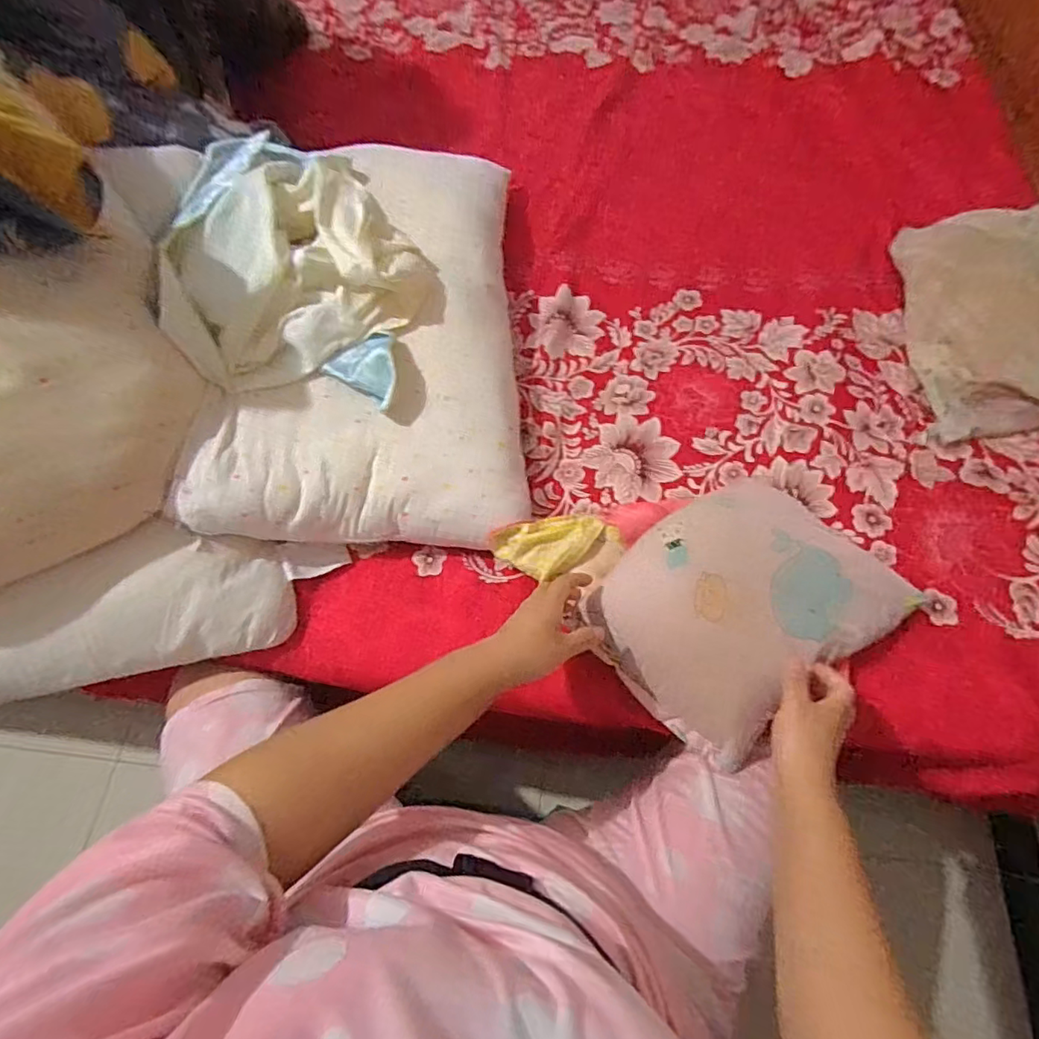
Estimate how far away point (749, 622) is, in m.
0.557
